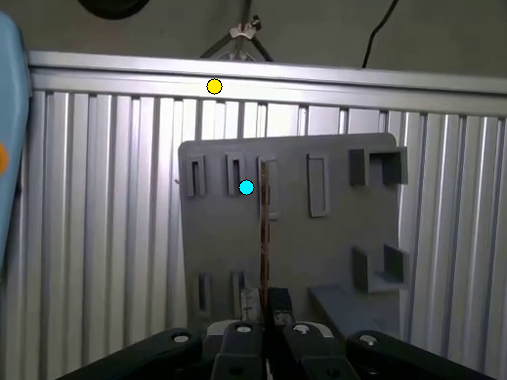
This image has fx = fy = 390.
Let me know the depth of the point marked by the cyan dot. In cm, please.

35.9cm

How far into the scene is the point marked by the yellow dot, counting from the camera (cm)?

35.8cm

